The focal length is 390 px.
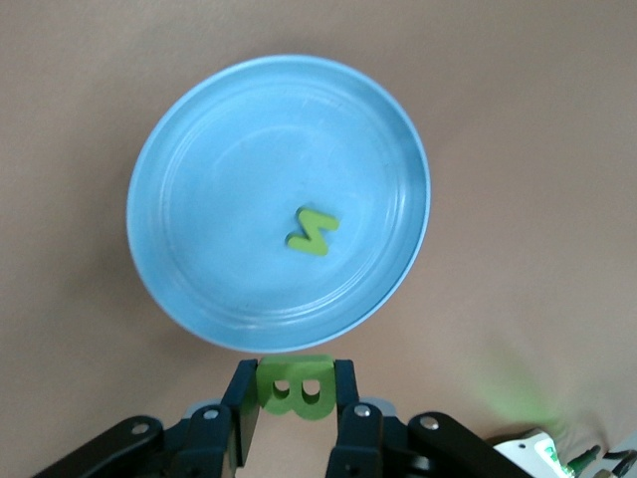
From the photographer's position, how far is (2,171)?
0.684ft

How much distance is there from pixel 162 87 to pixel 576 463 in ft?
2.140

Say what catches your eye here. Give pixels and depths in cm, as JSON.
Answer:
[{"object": "blue plate", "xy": [220, 169], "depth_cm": 24.0}]

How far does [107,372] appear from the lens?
27.1 cm

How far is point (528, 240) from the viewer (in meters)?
0.353

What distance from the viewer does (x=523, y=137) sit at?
1.013 feet

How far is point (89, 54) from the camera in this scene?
20.1 cm

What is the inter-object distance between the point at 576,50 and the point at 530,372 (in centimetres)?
32.9

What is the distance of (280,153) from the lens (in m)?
0.248

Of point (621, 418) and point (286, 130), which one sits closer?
point (286, 130)

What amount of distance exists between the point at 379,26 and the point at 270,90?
3.29 inches

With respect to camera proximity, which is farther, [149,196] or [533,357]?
[533,357]

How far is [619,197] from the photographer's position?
1.217 feet

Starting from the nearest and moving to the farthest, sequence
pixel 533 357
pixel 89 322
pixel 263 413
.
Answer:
pixel 89 322 → pixel 263 413 → pixel 533 357

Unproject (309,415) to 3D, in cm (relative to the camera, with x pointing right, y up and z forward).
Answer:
(-0.5, -6.8, 15.0)

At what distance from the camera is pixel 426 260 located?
0.324 m

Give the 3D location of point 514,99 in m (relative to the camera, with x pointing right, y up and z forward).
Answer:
(0.148, 0.108, 0.293)

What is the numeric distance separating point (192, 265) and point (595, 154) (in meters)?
0.354
